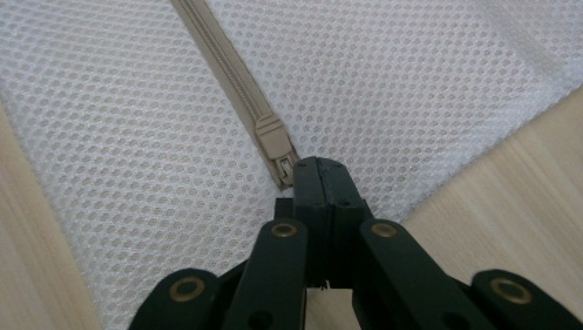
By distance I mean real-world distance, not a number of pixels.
(1) What's the distance between pixel [450, 239] and pixel [275, 132]?
Solution: They're about 0.079 meters apart.
(2) Compute the depth of pixel [480, 124] in camera coordinates.
Solution: Its depth is about 0.123 meters.
(3) Distance from pixel [297, 101] to pixel [279, 206]?
Solution: Somewhere around 0.054 meters.
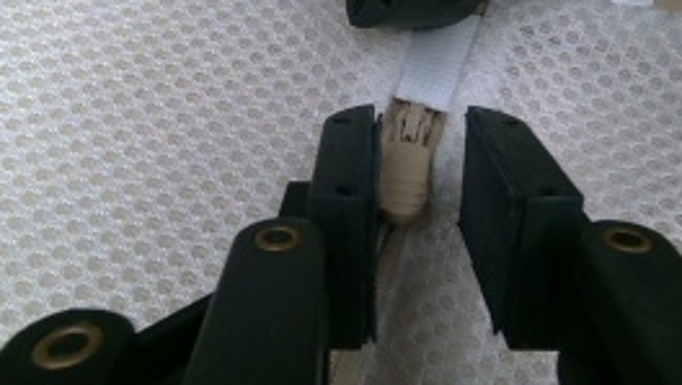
(4) What's the distance between pixel [257, 164] and pixel [215, 42]?
Solution: They're about 0.031 meters apart.
(5) Compute the depth of pixel [215, 42] in camera coordinates.
Solution: Its depth is about 0.126 meters.
(6) Distance from pixel [432, 32] to pixel [600, 14]?
Solution: Somewhere around 0.038 meters.
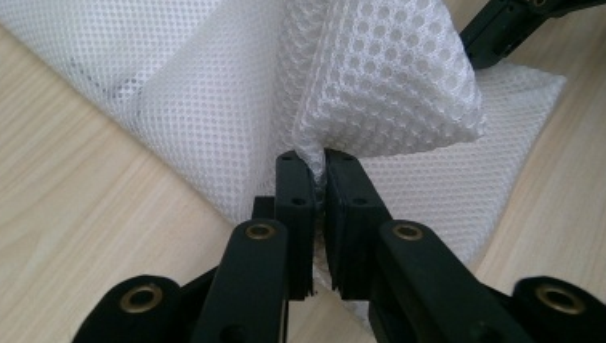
(7) What's the distance between pixel [173, 151] and pixel [88, 226]?
Solution: They're about 0.057 meters apart.
(8) Compute the depth of pixel [238, 207] in camera coordinates.
Solution: Its depth is about 0.166 meters.
(9) Distance from pixel [361, 332] to pixel [88, 90]?
Solution: Somewhere around 0.195 meters.
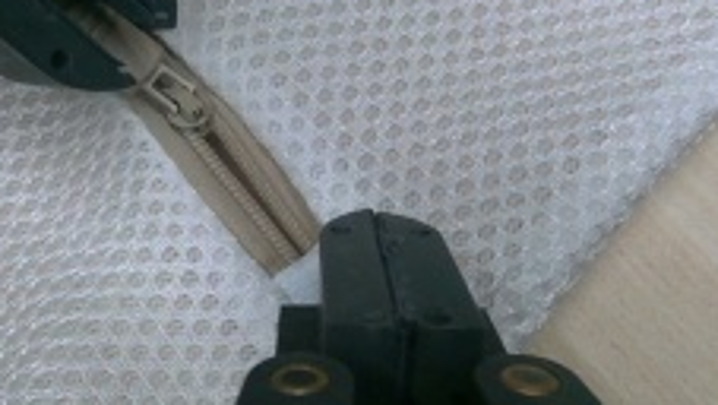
(10) What's the distance between pixel [631, 226] and pixel [618, 400]?
Solution: They're about 0.029 meters apart.
(11) Compute the depth of pixel [536, 93] in camera coordinates.
Solution: Its depth is about 0.121 meters.
(12) Distance from pixel [608, 397] to pixel [536, 93]?
Solution: Somewhere around 0.052 meters.
